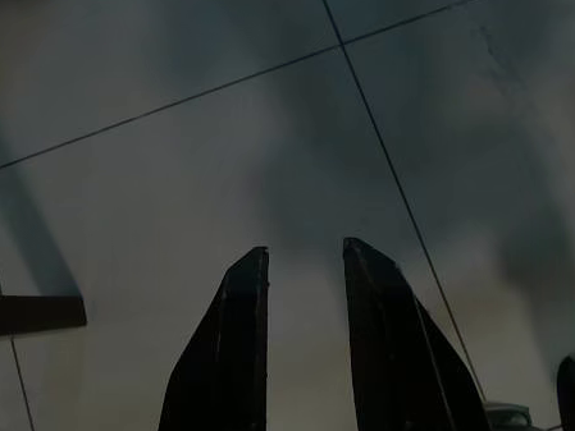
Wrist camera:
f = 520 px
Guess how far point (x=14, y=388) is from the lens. 70.8 centimetres
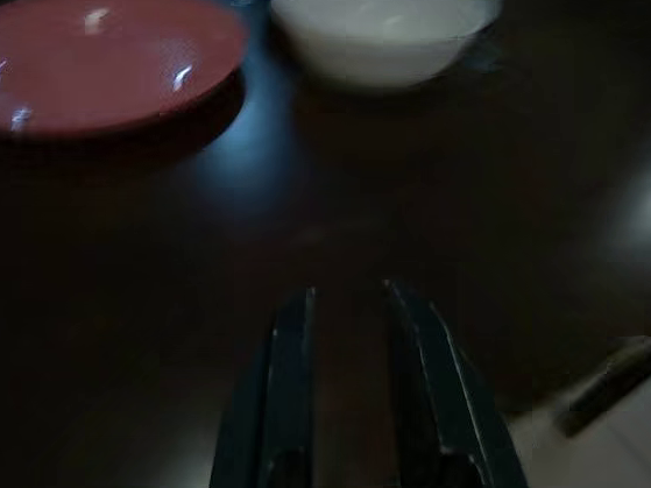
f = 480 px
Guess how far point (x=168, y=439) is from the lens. 17.4 centimetres
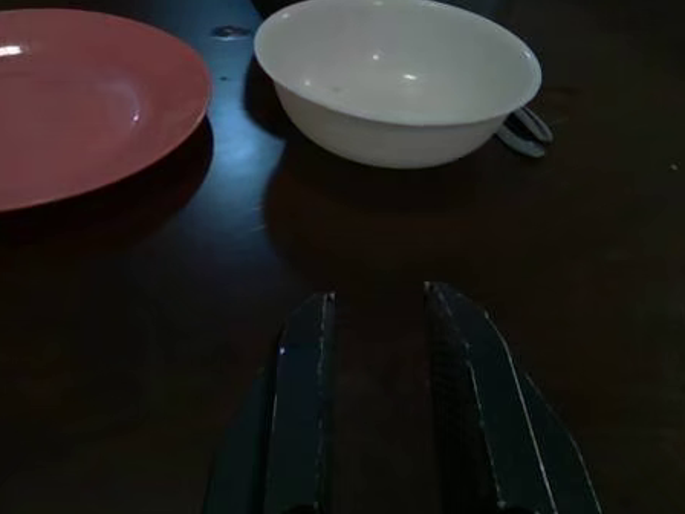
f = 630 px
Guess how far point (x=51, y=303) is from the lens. 25.1 centimetres
